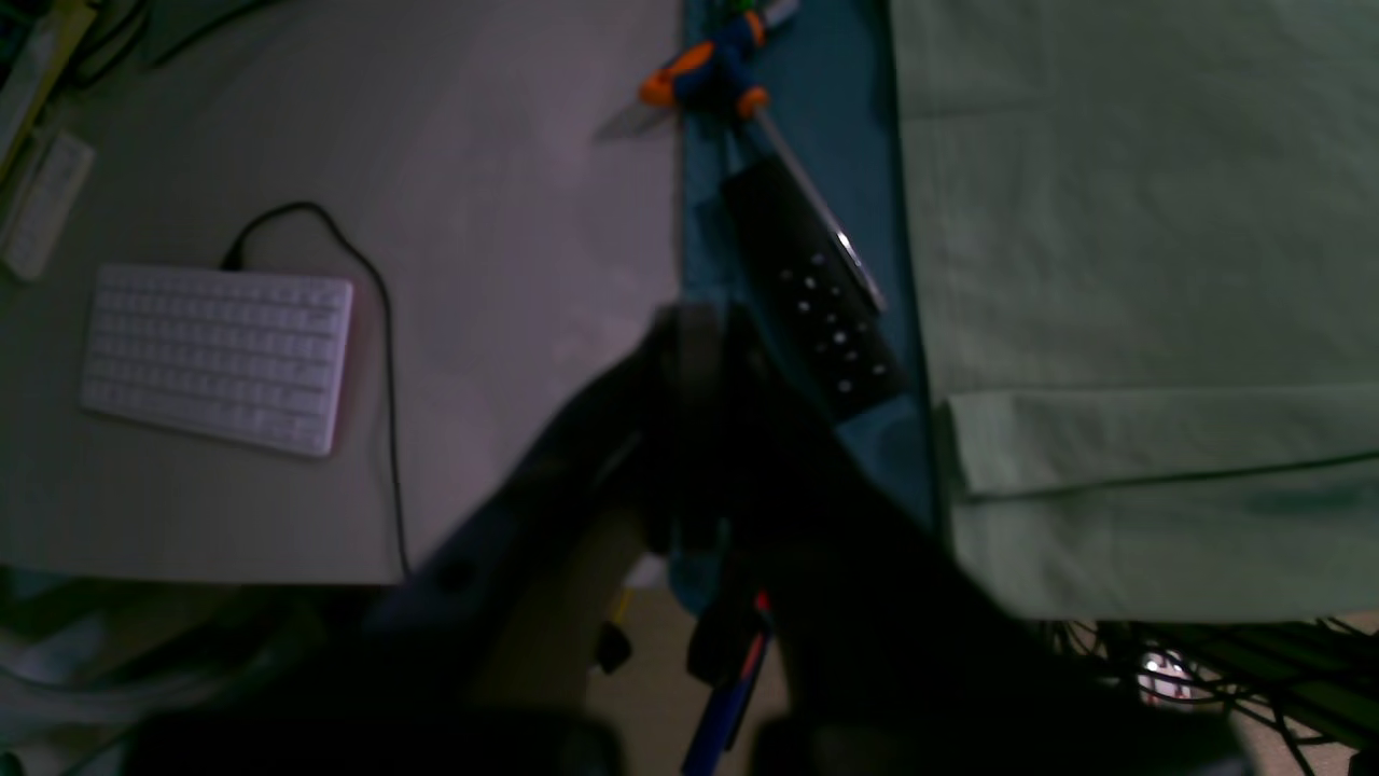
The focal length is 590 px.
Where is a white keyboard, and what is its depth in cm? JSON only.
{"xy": [216, 357], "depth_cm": 43.3}
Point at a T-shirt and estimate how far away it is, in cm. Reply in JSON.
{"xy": [1131, 268], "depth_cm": 27.3}
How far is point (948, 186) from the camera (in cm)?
30.6
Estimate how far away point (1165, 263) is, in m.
0.27
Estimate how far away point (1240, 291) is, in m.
0.26
